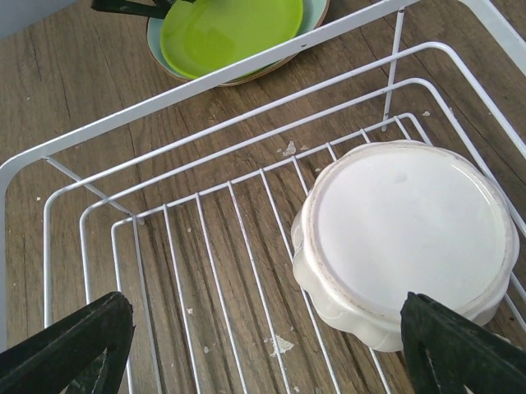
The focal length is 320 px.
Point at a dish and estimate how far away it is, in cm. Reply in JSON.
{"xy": [400, 217], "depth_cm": 19.0}
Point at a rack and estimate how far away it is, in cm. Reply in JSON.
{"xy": [494, 20], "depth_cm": 16.4}
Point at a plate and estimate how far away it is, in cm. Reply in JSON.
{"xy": [154, 25], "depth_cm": 35.2}
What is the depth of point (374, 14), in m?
0.18
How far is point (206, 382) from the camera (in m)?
0.24
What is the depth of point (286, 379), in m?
0.23
